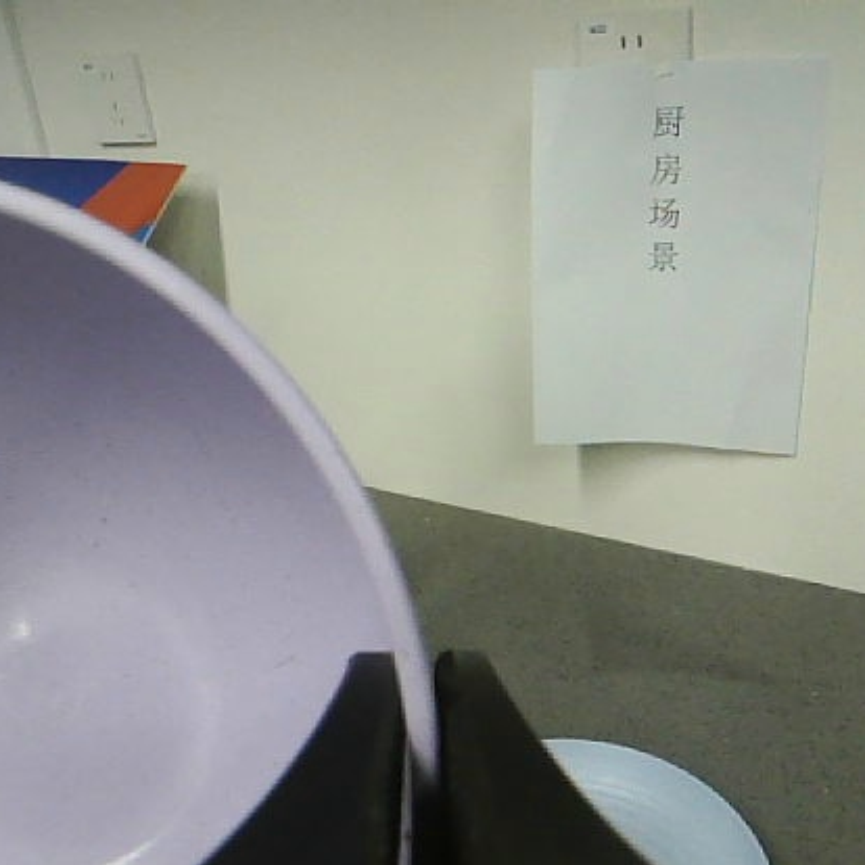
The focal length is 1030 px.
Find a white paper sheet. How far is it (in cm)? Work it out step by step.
Location: (678, 172)
Edges: (680, 63), (680, 443)
Size in the image = 443 − 63 = 380 px
Physical size ≈ 29.6 cm
Depth = focal length × physical size / size in the image = 1030 × 29.6 / 380 = 80.2 cm
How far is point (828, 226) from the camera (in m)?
0.743
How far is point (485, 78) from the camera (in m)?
0.835
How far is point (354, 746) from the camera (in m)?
0.092
